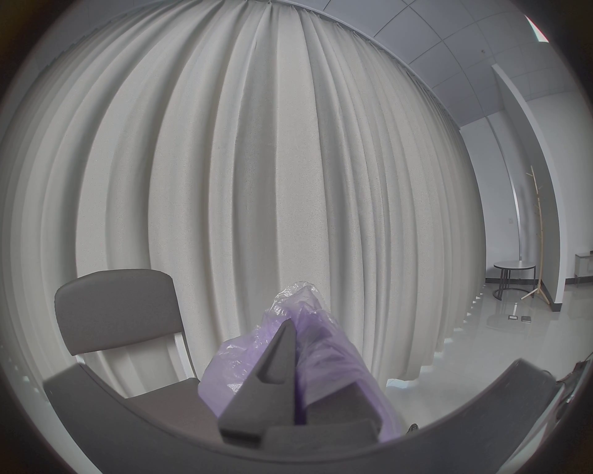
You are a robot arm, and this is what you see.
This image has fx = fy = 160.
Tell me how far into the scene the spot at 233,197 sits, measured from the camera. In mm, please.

310

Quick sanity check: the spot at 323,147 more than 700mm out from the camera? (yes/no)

No

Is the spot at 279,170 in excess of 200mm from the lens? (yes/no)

Yes

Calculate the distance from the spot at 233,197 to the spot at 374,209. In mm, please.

394

